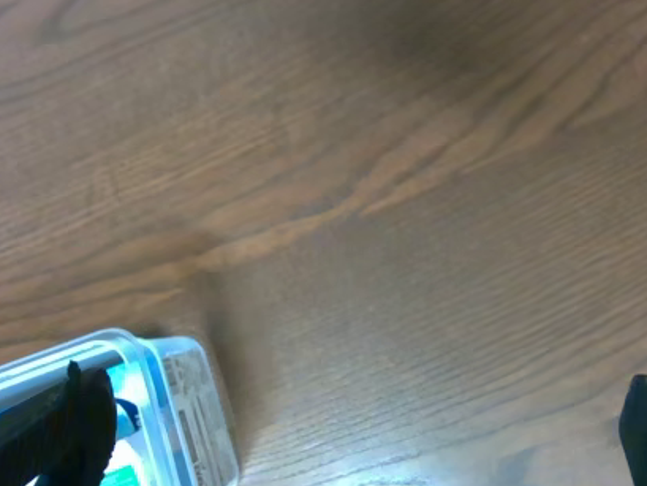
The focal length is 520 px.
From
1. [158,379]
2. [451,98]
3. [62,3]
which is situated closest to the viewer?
[158,379]

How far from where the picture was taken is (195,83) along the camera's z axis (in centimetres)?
40.0

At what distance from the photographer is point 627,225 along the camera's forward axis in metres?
0.319

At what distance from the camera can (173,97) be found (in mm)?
403

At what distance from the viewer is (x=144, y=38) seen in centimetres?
41.4

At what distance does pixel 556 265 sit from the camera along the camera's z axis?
32.7 centimetres

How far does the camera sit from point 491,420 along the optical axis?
0.329 metres

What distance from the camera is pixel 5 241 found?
0.426m

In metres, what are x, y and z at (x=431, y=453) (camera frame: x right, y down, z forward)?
(0.071, 0.138, 0.337)

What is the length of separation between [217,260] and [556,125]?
25.7cm

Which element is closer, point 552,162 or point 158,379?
point 158,379

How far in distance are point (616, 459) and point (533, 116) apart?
0.229m

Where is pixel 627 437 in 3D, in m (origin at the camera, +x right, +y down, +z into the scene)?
(0.057, 0.036, 0.092)

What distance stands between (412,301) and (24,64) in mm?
371

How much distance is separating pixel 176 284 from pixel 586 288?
0.940 feet

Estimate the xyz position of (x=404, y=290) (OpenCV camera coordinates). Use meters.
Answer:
(0.056, 0.032, 0.349)

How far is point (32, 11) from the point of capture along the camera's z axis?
0.442 m

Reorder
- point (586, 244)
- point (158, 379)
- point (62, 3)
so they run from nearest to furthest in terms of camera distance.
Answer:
point (158, 379), point (586, 244), point (62, 3)

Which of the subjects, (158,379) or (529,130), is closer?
(158,379)

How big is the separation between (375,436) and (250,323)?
0.116 metres

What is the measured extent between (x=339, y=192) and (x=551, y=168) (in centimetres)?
14.7

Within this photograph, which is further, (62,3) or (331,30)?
(62,3)

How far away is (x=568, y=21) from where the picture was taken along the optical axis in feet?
1.111
